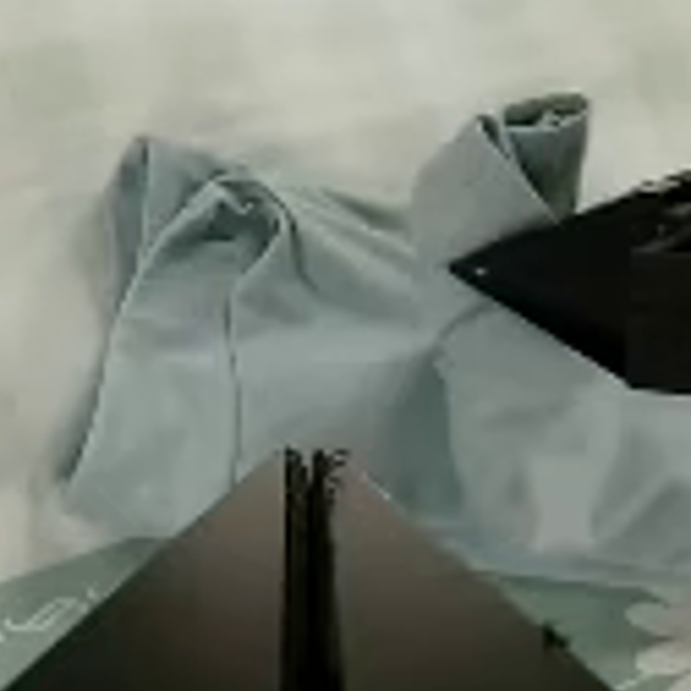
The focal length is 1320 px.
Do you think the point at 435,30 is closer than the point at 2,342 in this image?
No

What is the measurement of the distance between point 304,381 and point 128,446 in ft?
0.274

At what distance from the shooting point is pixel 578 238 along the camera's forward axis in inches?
17.50

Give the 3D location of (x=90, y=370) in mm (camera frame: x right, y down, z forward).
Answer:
(-109, 11, 564)

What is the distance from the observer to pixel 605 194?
65.9 cm

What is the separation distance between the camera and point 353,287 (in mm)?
607

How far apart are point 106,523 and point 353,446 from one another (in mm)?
113

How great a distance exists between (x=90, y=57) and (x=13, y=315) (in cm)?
13.3

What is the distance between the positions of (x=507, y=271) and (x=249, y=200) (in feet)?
0.604

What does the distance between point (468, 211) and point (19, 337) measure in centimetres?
20.7

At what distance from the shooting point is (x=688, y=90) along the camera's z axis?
69.3 cm

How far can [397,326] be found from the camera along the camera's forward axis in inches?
23.90

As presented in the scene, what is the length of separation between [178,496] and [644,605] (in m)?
0.213

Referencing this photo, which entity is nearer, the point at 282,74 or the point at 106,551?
the point at 106,551

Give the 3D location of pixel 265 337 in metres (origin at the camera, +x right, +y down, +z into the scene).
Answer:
(-0.036, -0.004, 0.589)

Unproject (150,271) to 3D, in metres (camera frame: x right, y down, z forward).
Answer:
(-0.087, -0.033, 0.585)

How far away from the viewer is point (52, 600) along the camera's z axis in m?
0.529

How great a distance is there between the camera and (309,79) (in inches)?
25.11

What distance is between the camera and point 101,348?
0.568 m

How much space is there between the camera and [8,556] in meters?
0.531
